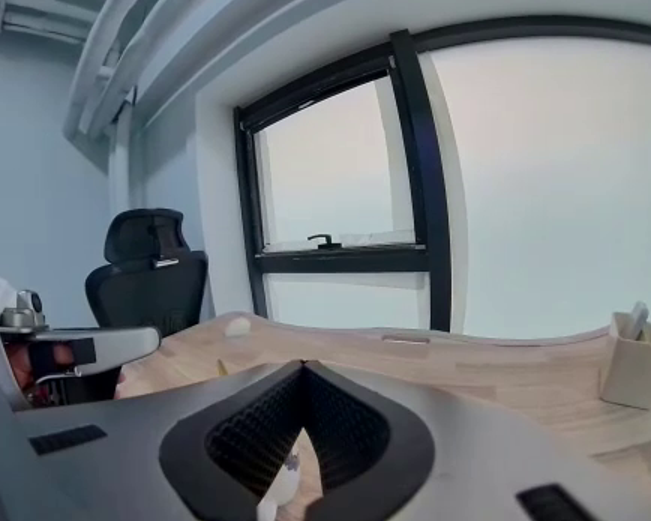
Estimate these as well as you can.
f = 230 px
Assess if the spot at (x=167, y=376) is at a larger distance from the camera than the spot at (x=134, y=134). No.
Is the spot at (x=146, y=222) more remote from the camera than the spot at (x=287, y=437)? Yes.
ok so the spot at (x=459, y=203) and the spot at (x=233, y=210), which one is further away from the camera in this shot The spot at (x=233, y=210).
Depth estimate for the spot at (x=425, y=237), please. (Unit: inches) About 29.8 in.
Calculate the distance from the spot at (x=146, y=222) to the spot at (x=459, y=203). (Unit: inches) About 42.4 in.
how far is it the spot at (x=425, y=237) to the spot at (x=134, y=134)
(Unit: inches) About 71.9 in.
